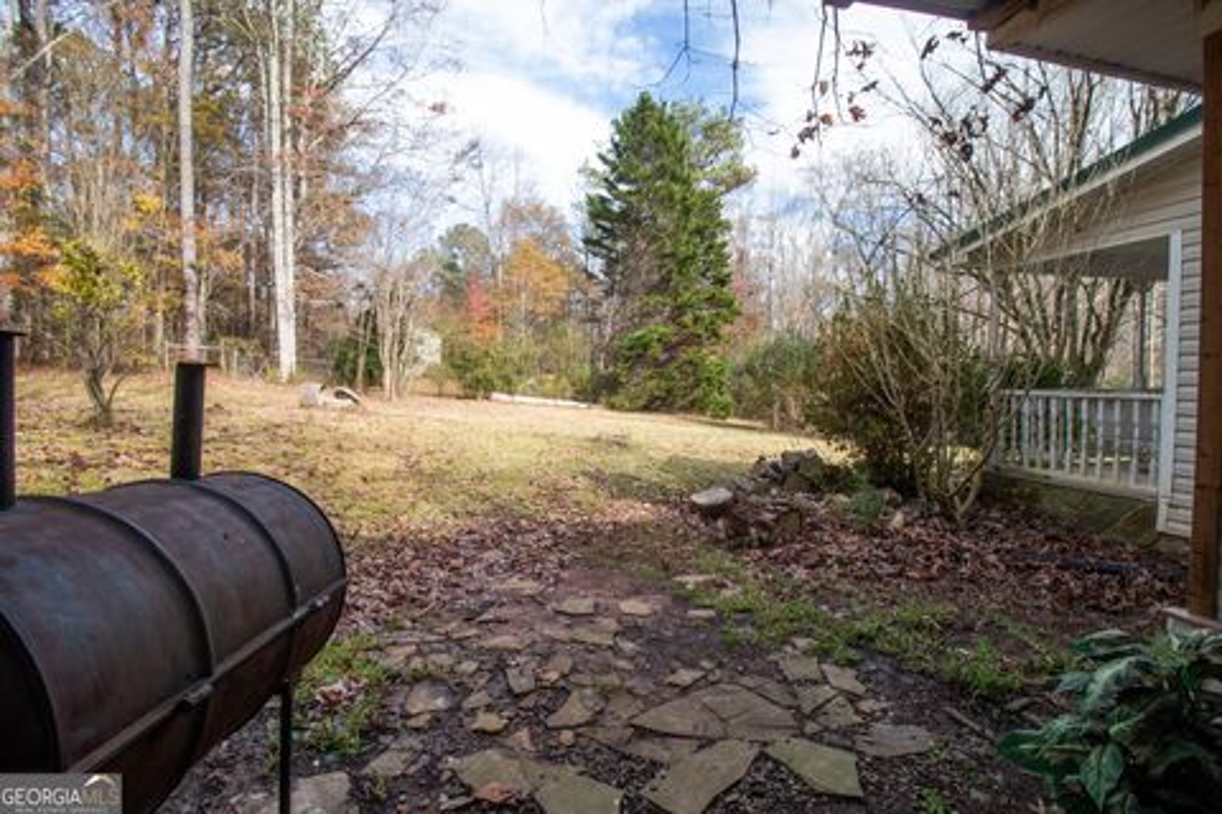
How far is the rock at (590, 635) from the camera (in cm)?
382.8
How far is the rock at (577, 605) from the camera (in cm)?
428.9
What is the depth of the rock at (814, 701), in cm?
316.6
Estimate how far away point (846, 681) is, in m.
3.317
